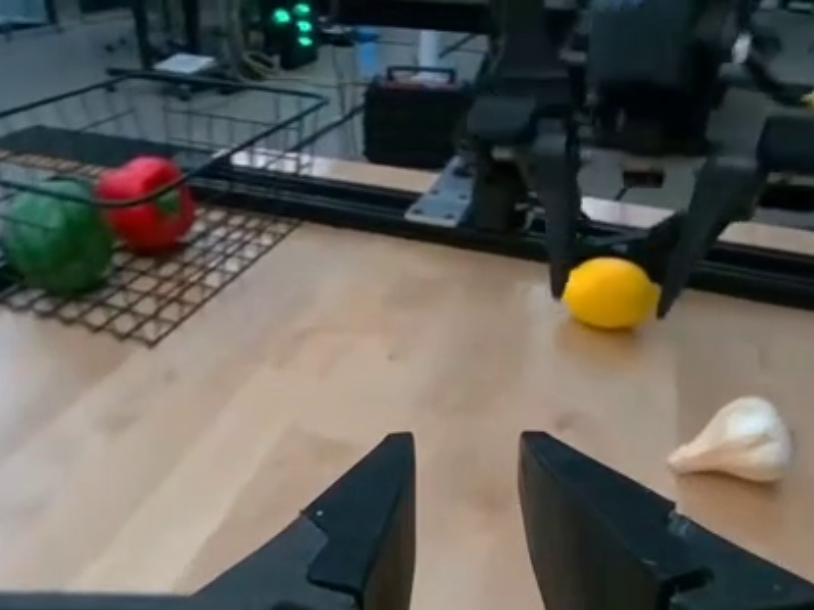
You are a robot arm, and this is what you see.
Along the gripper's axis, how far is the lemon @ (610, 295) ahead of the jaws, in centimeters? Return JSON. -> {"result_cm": 37.3}
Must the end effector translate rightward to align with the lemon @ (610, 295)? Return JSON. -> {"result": true}
